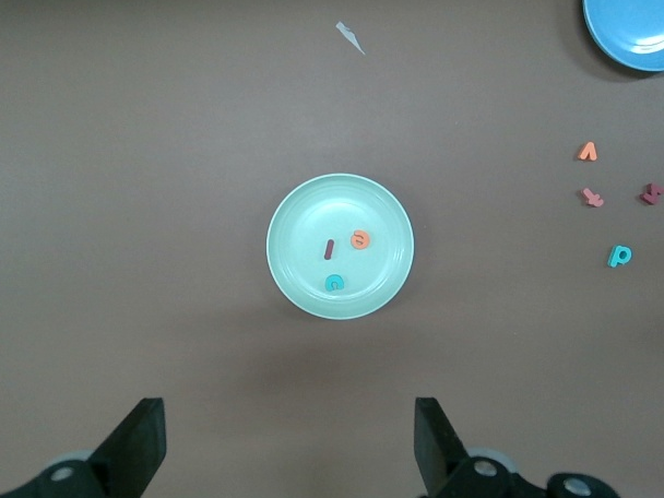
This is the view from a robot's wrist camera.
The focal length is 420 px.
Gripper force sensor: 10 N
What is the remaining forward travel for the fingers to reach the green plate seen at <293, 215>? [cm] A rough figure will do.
42 cm
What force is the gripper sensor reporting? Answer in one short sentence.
The gripper force sensor reads 10 N.
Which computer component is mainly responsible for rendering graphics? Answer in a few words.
The graphics processing unit (GPU)
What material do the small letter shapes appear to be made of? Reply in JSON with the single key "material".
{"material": "plastic or foam"}
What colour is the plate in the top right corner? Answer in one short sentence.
The plate in the top right corner is blue.
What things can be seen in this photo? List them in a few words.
Two plates, small letter shapes, a white scrap, gripper fingers
